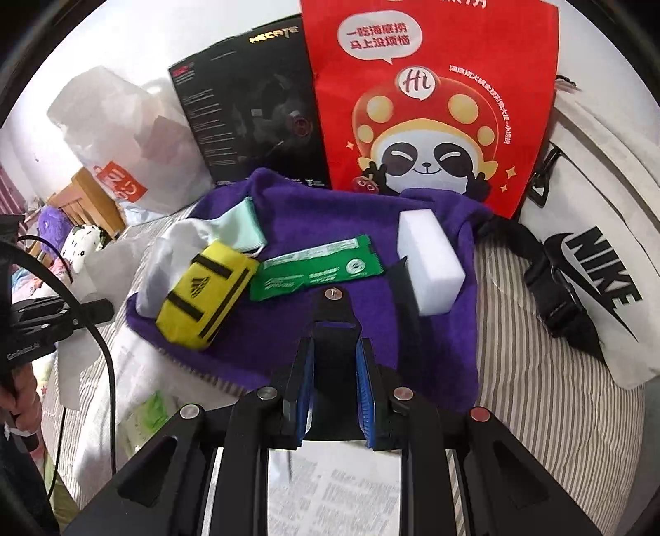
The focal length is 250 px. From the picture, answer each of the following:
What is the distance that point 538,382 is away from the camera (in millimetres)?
157

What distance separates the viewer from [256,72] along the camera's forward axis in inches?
7.84

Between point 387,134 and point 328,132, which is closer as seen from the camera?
point 387,134

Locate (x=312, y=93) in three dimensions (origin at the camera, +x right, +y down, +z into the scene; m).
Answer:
(-0.024, -0.196, 0.213)

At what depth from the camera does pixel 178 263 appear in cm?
23.9

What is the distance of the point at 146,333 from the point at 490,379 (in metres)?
0.321

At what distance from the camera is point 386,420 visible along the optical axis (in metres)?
0.070

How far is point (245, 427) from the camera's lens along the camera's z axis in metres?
0.060

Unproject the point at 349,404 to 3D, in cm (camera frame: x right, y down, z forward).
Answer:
(0.7, 5.9, 11.1)

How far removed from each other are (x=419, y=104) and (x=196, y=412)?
26.3 centimetres

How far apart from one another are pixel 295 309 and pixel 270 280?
0.123 feet

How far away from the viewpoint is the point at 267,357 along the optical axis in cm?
20.4

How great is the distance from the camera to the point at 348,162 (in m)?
0.263

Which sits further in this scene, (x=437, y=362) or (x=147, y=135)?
(x=147, y=135)

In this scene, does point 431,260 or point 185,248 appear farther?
point 185,248

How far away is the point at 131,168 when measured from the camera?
25.6cm

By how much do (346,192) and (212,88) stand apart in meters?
0.224

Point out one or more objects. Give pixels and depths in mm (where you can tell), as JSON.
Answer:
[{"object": "white Nike bag", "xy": [594, 256]}, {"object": "purple towel", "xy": [330, 222], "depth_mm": 281}]
